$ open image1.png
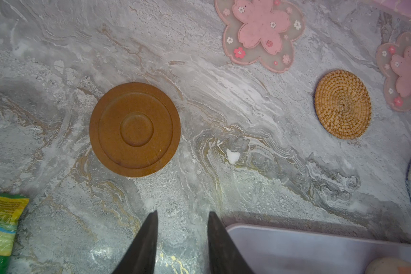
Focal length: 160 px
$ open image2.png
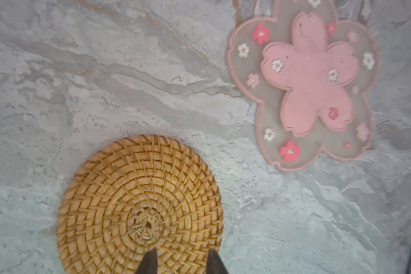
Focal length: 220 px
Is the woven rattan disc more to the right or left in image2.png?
left
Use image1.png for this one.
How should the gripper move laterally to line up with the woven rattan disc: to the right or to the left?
right
